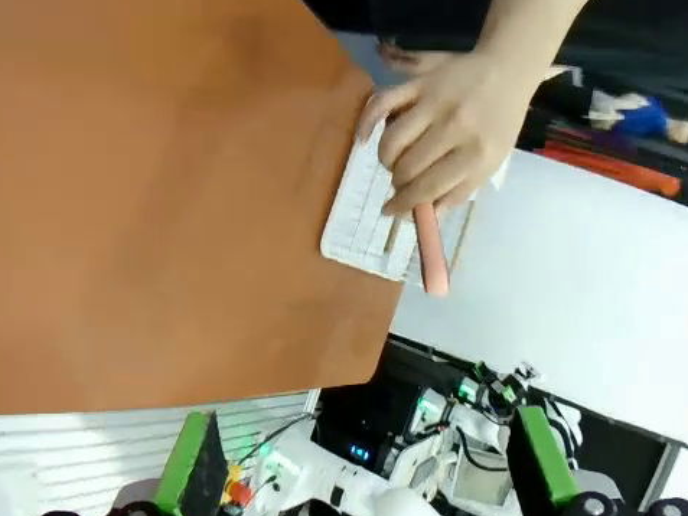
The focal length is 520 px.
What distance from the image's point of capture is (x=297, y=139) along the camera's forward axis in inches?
29.92

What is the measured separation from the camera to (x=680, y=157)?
13.242 ft

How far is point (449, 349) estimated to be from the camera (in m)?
1.956

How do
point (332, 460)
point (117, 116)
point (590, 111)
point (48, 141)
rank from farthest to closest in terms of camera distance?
point (590, 111) → point (332, 460) → point (117, 116) → point (48, 141)

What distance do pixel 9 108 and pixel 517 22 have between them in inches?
18.19

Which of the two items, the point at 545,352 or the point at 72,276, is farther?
the point at 545,352

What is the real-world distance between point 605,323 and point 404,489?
1138mm

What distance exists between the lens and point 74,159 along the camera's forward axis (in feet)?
1.480

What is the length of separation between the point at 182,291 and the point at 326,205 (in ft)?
1.085

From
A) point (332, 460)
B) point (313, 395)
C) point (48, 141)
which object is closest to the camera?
point (48, 141)

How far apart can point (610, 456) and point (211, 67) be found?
4.270 metres

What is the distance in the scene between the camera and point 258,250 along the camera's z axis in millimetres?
758

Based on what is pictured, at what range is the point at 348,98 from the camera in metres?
0.841

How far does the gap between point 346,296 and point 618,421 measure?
4.274 feet

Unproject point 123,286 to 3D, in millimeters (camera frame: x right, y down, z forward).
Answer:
(-248, 30, 552)

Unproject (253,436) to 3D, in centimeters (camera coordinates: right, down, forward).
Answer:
(-19.7, 38.0, 106.7)

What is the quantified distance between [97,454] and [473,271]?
156.5 centimetres

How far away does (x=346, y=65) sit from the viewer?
808 millimetres

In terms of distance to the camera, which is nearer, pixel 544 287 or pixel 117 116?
pixel 117 116

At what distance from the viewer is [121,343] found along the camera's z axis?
57.0 cm

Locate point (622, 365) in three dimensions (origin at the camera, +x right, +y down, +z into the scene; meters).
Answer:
(1.022, 0.389, 1.710)

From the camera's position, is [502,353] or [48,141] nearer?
[48,141]

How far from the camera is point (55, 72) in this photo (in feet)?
1.324
